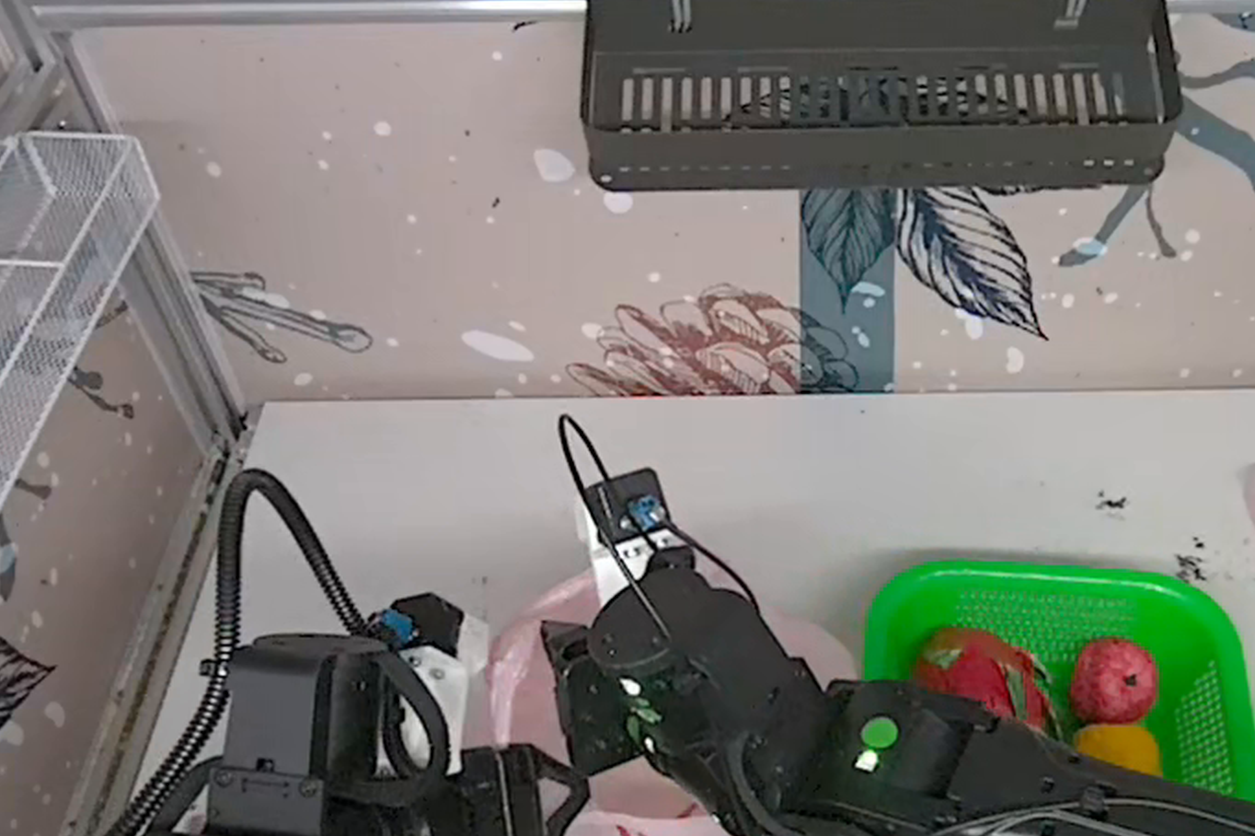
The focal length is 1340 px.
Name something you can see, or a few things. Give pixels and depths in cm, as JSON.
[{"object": "red apple", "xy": [1114, 676], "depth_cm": 97.2}]
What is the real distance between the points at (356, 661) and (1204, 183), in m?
0.837
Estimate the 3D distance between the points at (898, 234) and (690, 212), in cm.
18.2
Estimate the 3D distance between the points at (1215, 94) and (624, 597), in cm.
73.8
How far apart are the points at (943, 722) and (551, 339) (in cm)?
79.3
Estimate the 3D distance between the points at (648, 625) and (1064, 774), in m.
0.178
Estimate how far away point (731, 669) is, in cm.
53.6
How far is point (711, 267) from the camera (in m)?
1.196
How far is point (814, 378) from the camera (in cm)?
128.1
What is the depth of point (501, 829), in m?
0.655
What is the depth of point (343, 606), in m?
0.667
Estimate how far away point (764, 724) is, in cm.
55.8
